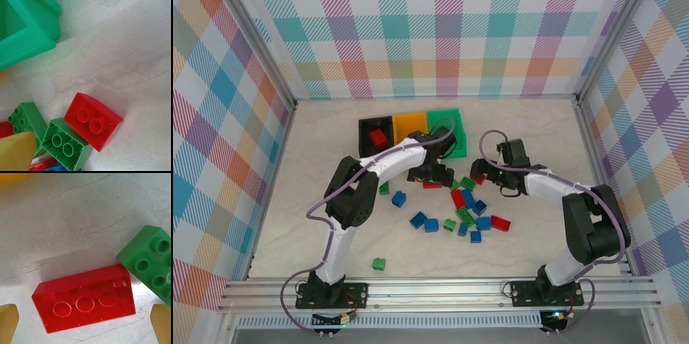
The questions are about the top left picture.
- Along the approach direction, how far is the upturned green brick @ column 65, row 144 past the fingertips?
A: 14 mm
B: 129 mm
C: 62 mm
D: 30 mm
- D: 30 mm
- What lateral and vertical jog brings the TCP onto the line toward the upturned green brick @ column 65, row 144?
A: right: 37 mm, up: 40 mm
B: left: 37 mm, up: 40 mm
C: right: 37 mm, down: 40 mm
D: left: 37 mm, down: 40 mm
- D: left: 37 mm, down: 40 mm
